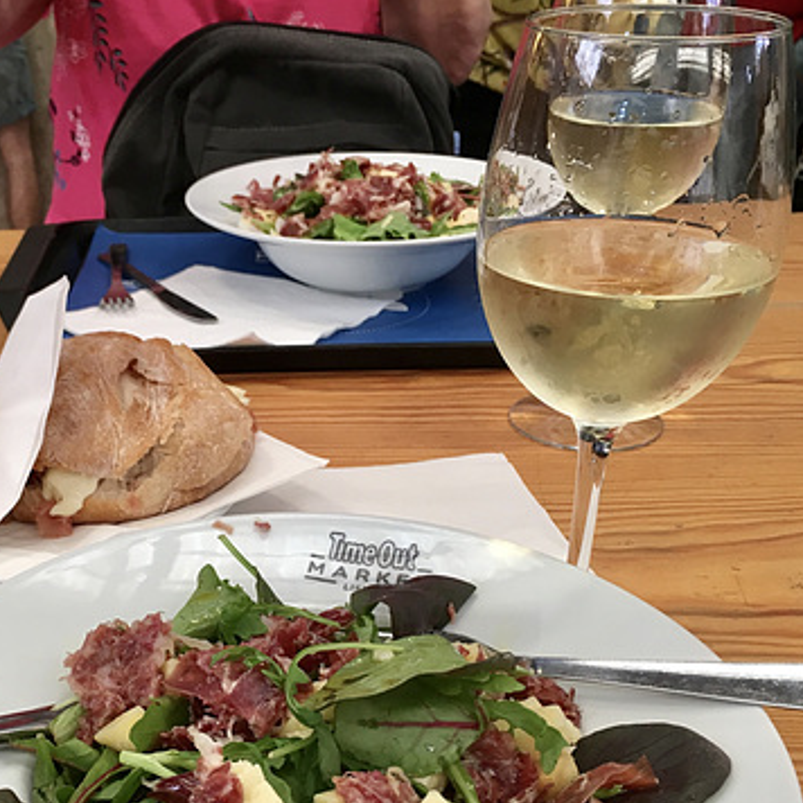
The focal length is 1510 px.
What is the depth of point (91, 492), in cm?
65.5
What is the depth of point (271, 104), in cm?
100.7
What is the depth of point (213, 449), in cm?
66.2
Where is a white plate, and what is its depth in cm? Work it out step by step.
Position in the image: (353, 256)
Edge pixels: (190, 210), (556, 201)
Span in pixels = sqrt((556 - 190)^2 + (210 - 201)^2) = 366 px
Real span ≈ 20.9 cm
Depth = focal length * real span / span in pixels = 1510 * 20.9 / 366 = 86.2 cm
